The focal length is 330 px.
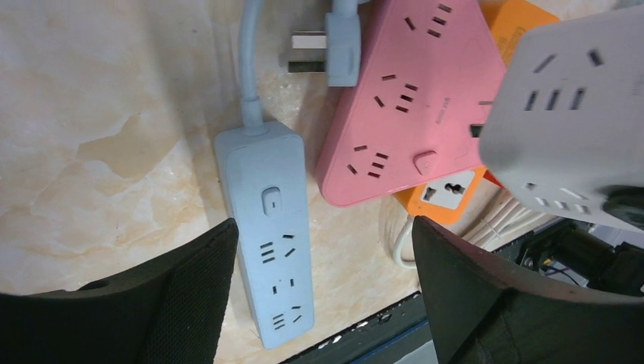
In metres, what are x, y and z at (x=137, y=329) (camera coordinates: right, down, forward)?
(-0.040, 0.031, 0.068)

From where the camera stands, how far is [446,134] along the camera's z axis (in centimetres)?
19.4

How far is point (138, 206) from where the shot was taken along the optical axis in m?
0.18

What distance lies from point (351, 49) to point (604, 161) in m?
0.11

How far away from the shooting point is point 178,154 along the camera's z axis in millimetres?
174

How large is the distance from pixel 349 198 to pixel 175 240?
0.11 m

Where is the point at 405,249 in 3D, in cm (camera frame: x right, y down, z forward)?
(7.8, 6.7, 32.4)

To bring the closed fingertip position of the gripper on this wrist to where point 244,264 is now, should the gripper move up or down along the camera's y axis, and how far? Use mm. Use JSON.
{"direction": "down", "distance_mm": 30}

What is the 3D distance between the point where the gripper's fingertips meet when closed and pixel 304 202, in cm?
4.9

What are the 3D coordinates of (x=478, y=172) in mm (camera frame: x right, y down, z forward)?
(113, -7, 245)

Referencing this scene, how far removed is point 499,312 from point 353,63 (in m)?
0.13

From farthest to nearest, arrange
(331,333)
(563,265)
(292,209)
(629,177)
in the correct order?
1. (563,265)
2. (331,333)
3. (292,209)
4. (629,177)

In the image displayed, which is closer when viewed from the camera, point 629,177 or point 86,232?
point 629,177

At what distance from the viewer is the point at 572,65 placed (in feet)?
0.32

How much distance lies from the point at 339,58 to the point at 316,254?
160mm

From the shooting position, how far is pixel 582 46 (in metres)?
0.10

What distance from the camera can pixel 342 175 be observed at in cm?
19.6

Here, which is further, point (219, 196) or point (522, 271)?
point (219, 196)

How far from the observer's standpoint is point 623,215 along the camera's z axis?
0.294 ft

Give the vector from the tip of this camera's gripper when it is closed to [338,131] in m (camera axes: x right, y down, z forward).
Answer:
(0.006, -0.048, 0.039)

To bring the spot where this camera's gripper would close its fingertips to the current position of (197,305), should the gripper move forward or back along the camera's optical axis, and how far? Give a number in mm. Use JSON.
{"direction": "back", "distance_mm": 49}

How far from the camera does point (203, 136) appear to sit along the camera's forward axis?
17.6cm

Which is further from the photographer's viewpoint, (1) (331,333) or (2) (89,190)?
(1) (331,333)

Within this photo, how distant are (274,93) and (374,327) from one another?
29.7 centimetres

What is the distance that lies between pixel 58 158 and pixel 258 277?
0.12 metres

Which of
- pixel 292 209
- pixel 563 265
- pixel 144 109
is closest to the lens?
pixel 144 109

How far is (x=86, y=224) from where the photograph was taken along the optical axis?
0.547ft
